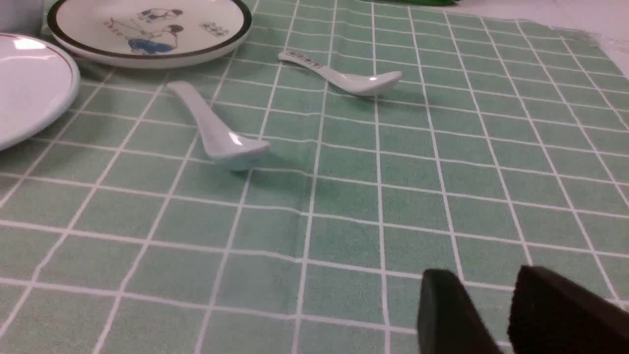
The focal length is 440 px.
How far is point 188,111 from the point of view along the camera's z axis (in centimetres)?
37.7

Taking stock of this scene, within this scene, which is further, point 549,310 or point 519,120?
point 519,120

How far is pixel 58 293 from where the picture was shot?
0.795ft

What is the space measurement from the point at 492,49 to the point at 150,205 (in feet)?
1.41

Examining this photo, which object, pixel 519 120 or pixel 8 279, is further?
pixel 519 120

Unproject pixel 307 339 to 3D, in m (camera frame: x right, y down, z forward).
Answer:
(-0.009, 0.083, 0.240)

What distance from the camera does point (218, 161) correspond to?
321 mm

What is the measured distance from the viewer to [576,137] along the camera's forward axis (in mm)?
416

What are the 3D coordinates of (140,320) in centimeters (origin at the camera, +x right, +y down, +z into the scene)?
(-9.7, 7.1, 23.7)

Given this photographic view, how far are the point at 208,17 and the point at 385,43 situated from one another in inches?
7.86

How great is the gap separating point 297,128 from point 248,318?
181mm

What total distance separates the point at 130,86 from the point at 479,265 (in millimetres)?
320

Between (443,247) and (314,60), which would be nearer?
(443,247)

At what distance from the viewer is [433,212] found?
12.73 inches

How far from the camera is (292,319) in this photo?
0.25 meters

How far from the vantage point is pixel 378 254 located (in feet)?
0.95

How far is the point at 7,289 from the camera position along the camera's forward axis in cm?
24.0

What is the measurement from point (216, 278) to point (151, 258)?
0.04m

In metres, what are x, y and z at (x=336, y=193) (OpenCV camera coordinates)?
(0.010, 0.006, 0.325)

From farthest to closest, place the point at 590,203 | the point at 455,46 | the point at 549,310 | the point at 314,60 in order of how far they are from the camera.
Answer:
the point at 455,46, the point at 314,60, the point at 590,203, the point at 549,310

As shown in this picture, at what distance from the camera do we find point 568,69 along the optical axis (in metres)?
0.52

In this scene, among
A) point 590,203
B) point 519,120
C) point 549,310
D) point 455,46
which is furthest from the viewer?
point 455,46

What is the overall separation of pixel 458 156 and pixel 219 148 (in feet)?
0.64
